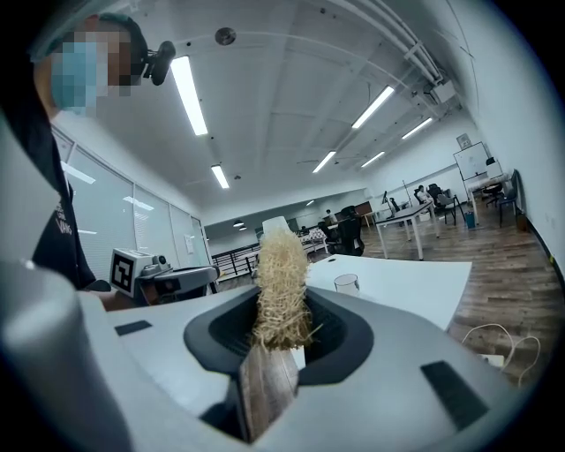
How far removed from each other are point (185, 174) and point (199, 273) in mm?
4819

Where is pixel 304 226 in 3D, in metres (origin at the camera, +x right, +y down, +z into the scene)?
(1.033, 0.195, 5.838)

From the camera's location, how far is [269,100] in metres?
2.263

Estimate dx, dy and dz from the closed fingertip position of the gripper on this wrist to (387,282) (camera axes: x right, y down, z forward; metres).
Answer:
(0.425, 0.185, 0.303)

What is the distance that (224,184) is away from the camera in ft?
11.686

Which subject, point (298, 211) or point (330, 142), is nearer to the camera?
point (330, 142)

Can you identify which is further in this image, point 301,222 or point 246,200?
point 301,222

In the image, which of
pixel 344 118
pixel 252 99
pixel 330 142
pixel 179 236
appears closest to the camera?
pixel 252 99

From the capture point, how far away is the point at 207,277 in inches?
7.78

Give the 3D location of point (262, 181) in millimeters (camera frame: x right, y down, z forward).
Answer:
(-739, -1653, 5252)

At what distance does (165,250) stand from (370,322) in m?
2.939

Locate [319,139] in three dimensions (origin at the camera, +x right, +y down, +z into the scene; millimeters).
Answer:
(1274, -2764, 3925)

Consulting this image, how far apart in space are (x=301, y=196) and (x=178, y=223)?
448.2 cm

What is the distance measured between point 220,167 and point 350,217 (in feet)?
9.342

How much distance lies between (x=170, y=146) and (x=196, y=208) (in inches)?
91.60

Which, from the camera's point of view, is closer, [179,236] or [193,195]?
[179,236]

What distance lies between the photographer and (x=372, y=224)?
5681 mm

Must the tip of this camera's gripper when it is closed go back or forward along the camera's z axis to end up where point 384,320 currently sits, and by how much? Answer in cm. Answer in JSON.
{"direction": "back", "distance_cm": 6.0}

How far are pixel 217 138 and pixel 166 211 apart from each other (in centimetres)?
217.5

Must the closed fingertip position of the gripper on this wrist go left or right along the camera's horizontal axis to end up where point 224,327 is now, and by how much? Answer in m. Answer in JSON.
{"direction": "left", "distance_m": 0.024}

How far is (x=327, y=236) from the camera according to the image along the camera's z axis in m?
4.405

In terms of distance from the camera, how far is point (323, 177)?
5.769 meters

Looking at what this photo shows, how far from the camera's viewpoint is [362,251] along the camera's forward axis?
2.060m

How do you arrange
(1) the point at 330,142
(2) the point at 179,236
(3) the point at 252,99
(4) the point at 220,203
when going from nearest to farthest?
(3) the point at 252,99 → (2) the point at 179,236 → (1) the point at 330,142 → (4) the point at 220,203

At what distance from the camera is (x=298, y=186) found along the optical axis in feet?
18.171

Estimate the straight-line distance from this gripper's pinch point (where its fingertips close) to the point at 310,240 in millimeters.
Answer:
4851

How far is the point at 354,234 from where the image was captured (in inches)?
80.63
